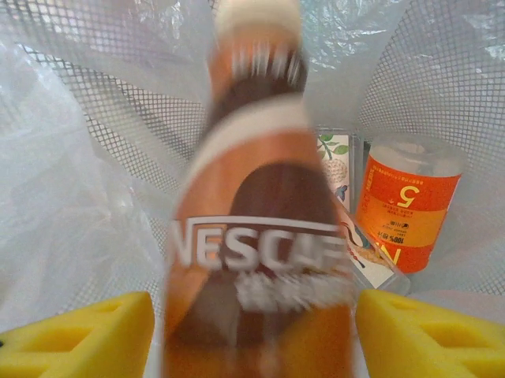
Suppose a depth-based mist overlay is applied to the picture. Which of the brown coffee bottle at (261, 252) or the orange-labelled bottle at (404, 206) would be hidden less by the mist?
The brown coffee bottle

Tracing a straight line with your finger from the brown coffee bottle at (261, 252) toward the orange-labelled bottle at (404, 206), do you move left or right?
Right

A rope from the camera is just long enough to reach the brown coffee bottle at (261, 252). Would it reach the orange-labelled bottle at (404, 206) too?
No

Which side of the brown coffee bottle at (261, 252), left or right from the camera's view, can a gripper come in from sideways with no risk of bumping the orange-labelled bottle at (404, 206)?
Left

